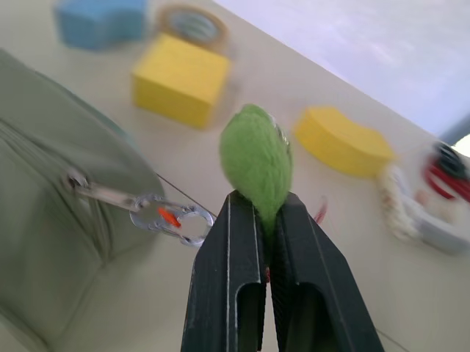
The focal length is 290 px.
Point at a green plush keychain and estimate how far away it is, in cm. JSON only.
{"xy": [255, 149], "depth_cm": 7.7}
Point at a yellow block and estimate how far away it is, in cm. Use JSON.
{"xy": [355, 149], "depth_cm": 39.8}
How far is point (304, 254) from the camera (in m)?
0.063
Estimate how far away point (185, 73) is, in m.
0.369
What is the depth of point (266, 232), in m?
0.073
